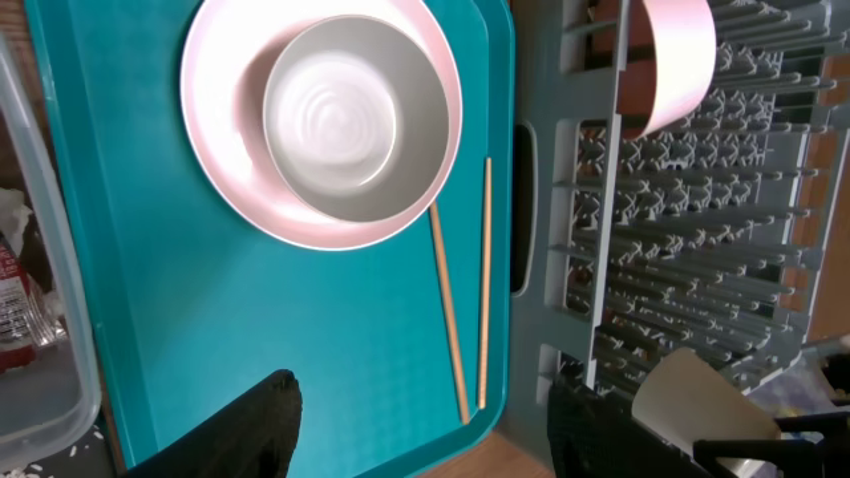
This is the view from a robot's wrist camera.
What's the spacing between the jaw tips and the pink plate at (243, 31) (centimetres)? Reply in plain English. Straight-line range from the fingertips to the pink plate at (243, 31): 25cm.
